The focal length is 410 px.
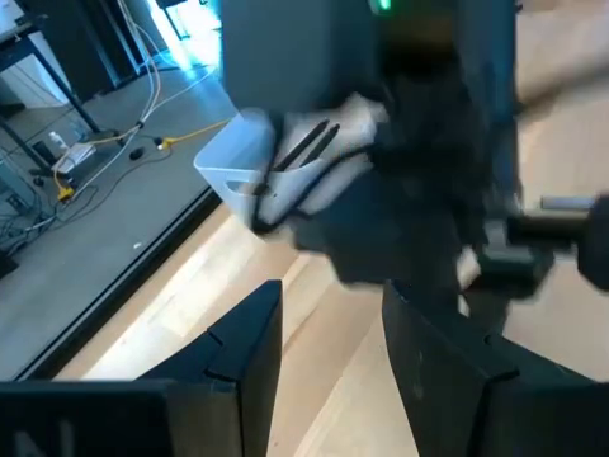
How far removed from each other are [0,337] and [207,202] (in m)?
2.055

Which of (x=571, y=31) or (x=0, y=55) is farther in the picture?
(x=0, y=55)

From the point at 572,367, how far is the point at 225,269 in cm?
27.5

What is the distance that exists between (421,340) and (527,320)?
0.704 feet

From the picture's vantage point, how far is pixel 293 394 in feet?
0.883

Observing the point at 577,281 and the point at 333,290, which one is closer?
the point at 577,281

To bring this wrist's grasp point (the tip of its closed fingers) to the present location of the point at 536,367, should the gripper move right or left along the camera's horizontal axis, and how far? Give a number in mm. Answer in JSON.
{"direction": "right", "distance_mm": 28}

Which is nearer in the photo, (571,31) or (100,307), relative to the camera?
(100,307)

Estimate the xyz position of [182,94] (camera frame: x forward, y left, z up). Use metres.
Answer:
(3.614, 1.088, 1.186)

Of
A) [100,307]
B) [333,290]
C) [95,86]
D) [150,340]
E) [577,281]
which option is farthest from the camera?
[95,86]

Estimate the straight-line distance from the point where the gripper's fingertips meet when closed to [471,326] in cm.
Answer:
4.0

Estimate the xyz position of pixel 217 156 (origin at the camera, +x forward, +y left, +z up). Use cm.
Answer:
(41.7, 8.9, 7.3)

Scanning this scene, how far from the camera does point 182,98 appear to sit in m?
3.523

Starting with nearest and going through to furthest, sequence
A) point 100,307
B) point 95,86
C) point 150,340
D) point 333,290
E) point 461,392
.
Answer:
point 461,392
point 333,290
point 150,340
point 100,307
point 95,86

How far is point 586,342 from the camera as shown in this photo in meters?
0.233

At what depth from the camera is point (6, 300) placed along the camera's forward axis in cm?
212.9

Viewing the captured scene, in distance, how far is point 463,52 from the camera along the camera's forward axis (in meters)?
0.137

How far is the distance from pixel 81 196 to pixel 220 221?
277.9 centimetres

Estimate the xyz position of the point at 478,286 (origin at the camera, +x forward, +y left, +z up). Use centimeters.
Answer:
(18.8, -7.9, -2.6)

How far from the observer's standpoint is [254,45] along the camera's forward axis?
0.107 metres

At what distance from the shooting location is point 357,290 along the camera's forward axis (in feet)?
1.033

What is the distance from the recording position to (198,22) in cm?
391.7

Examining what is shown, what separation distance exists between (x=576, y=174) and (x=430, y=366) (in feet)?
1.058

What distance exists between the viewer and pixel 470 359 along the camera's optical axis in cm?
6.4

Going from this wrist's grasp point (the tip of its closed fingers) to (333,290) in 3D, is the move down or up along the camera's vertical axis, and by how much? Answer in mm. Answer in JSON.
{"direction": "down", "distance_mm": 28}

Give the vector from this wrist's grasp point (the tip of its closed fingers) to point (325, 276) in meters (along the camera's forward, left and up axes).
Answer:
(0.226, -0.010, -0.019)

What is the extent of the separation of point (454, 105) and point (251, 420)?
0.397 ft
